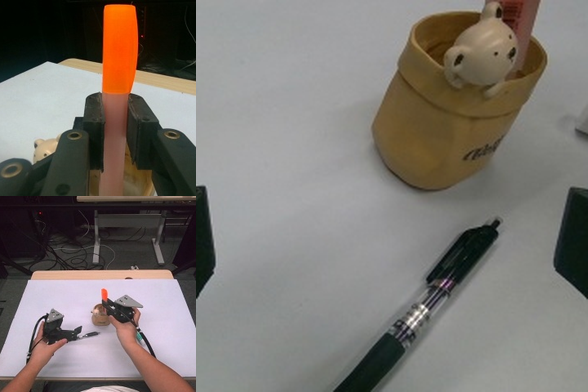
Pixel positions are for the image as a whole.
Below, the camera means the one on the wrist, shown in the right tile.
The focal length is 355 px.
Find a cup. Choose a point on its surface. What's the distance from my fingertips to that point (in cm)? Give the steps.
Where the fingertips would meet: at (393, 216), depth ≈ 11.2 cm
Cup: at (456, 105), depth ≈ 16.9 cm
Ahead = object depth - fingertip depth = 16.9 - 11.2 = 5.7 cm
Right of the fingertips ≈ 3.6 cm
Down from the fingertips ≈ -5.0 cm
Straight-line distance = sqrt(ahead^2 + right^2 + down^2) = sqrt(5.7^2 + 3.6^2 + (-5.0)^2) = 8.4 cm
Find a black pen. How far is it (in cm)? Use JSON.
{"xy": [423, 307], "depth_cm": 16.4}
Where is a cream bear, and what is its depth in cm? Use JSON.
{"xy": [482, 51], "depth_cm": 14.2}
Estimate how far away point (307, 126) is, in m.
0.242
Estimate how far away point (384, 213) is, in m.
0.206
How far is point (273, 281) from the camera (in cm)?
17.3
